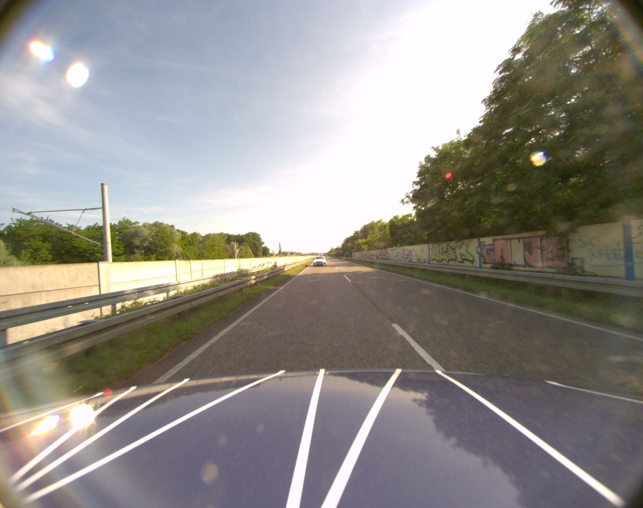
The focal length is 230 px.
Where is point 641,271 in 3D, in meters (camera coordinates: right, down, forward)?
(8.52, 0.41, 6.04)

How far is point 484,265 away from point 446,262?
3814 millimetres

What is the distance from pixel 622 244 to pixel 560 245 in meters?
1.52

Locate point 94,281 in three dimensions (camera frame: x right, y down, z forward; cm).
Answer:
(-1000, 110, 991)

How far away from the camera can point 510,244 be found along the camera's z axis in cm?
1026

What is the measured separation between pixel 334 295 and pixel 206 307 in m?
5.25

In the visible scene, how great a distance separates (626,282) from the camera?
6.36 meters

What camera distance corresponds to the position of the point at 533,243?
9127 mm

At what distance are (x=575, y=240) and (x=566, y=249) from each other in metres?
0.44

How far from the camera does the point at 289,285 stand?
1256cm

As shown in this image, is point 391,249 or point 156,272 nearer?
point 156,272

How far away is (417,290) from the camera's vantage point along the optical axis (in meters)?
10.3

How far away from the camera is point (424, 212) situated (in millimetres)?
17841

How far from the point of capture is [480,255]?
483 inches

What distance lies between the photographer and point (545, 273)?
868 centimetres

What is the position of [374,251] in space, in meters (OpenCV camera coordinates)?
(8.82, -0.79, 38.79)

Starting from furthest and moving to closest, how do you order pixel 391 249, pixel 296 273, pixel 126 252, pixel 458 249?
1. pixel 126 252
2. pixel 391 249
3. pixel 296 273
4. pixel 458 249

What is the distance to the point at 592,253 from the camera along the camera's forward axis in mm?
7116

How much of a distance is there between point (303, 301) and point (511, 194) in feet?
27.1

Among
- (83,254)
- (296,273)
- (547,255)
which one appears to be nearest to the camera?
(547,255)

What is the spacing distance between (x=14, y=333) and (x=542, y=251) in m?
14.6

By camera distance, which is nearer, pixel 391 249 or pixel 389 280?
pixel 389 280

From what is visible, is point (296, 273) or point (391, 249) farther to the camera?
point (391, 249)
